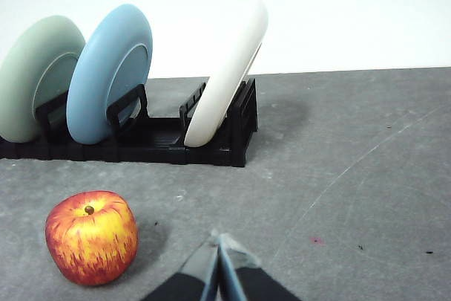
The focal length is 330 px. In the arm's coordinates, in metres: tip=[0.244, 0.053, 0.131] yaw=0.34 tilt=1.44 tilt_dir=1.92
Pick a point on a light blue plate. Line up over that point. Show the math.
Light blue plate: pixel (113, 63)
Where the gripper would land: below the image
Offset right in the image ≈ -0.123 m
Offset up in the image ≈ 0.306 m
Image right, in the arm's axes = (cos(yaw), sin(yaw)) = (cos(0.34), sin(0.34)) = (0.943, 0.333)
Image up, in the arm's axes = (-sin(yaw), cos(yaw)) = (-0.333, 0.943)
Move = offset right * image right + offset up * image up = -0.123 * (0.943, 0.333) + 0.306 * (-0.333, 0.943) = (-0.218, 0.248) m
Goal = tip + move = (0.244, 0.053) + (-0.218, 0.248) = (0.026, 0.301) m
Length of the move = sqrt((-0.218)^2 + 0.248^2) = 0.330 m
Lined up before the move (within 0.02 m)? 0.330 >= 0.02, so no
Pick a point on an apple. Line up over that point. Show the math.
Apple: pixel (90, 227)
Where the gripper would land: below the image
Offset right in the image ≈ -0.100 m
Offset up in the image ≈ 0.097 m
Image right, in the arm's axes = (cos(yaw), sin(yaw)) = (cos(0.34), sin(0.34)) = (0.943, 0.333)
Image up, in the arm's axes = (-sin(yaw), cos(yaw)) = (-0.333, 0.943)
Move = offset right * image right + offset up * image up = -0.100 * (0.943, 0.333) + 0.097 * (-0.333, 0.943) = (-0.127, 0.058) m
Goal = tip + move = (0.244, 0.053) + (-0.127, 0.058) = (0.117, 0.111) m
Length of the move = sqrt((-0.127)^2 + 0.058^2) = 0.140 m
Lined up before the move (within 0.02 m)? 0.140 >= 0.02, so no
